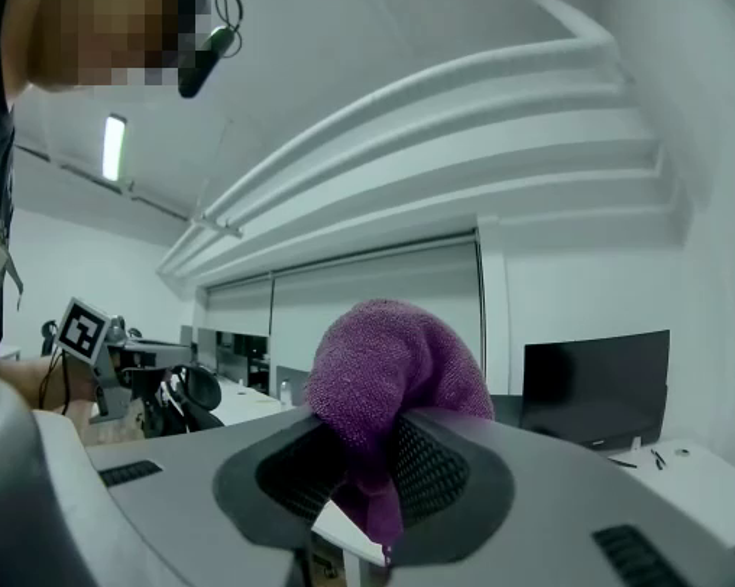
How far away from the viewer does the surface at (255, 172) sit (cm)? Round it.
97 centimetres.
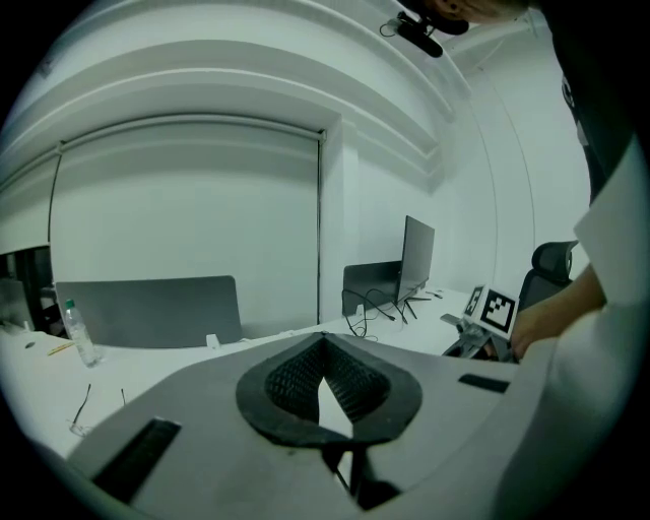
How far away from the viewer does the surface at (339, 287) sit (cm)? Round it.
74 centimetres.
